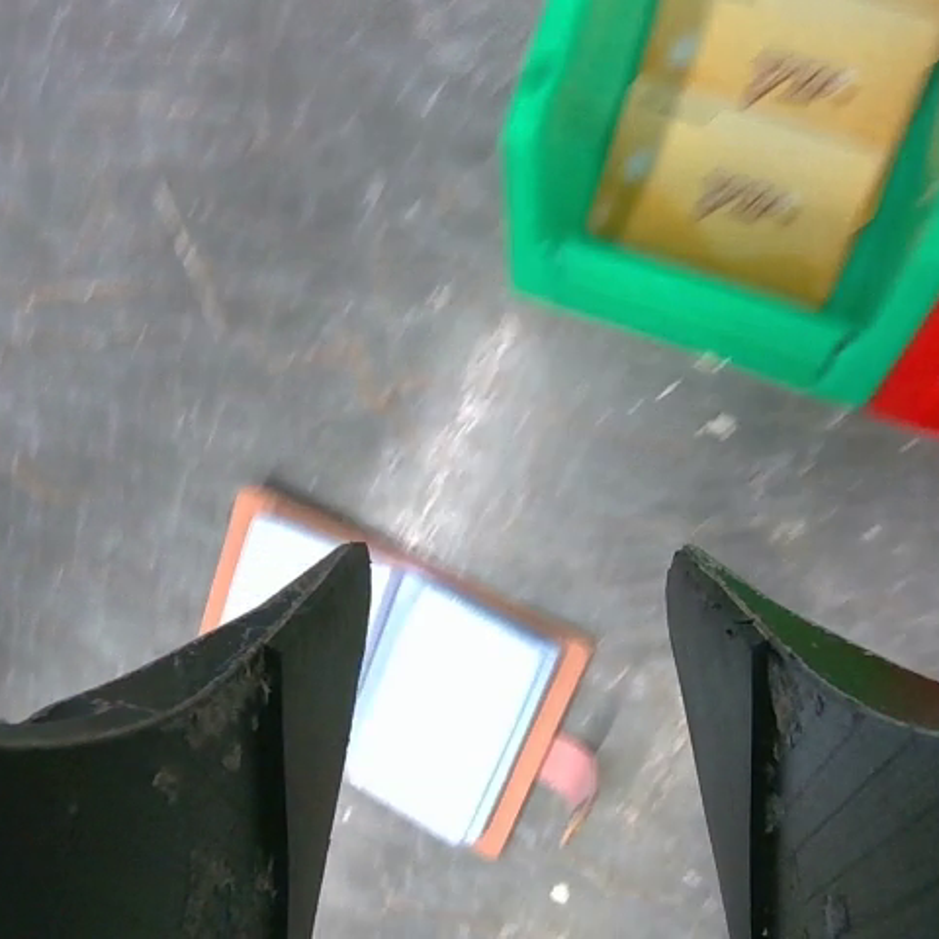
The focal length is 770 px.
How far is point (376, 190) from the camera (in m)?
0.300
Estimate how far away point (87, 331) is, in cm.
34.3
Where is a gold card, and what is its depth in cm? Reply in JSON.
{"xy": [746, 196], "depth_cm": 25.6}
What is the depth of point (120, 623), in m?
0.358
